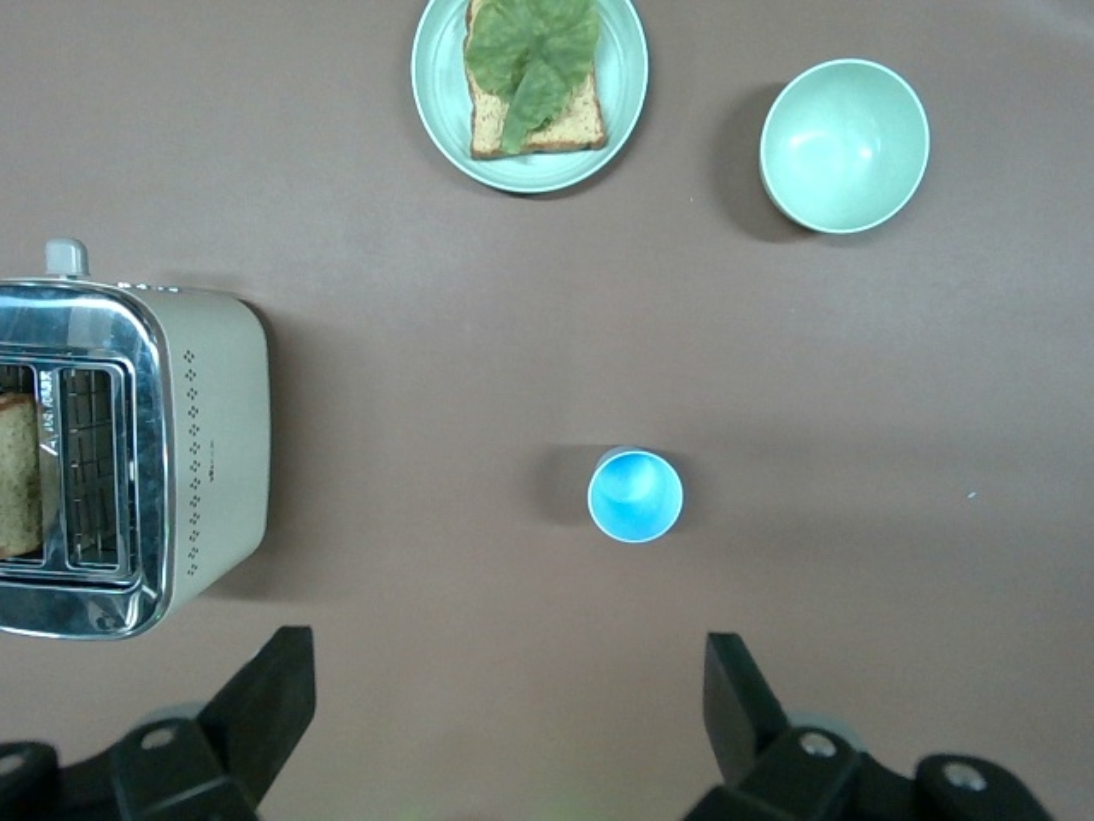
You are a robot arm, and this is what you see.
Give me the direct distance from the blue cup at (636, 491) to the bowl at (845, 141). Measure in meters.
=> As the crow flies, the blue cup at (636, 491) to the bowl at (845, 141) is 0.356 m.
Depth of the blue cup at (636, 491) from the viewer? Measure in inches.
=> The blue cup at (636, 491) is at a depth of 23.9 in.
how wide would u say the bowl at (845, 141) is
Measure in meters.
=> The real-world width of the bowl at (845, 141) is close to 0.133 m.
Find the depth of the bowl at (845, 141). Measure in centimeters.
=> Measured from the camera, the bowl at (845, 141) is 57.0 cm away.
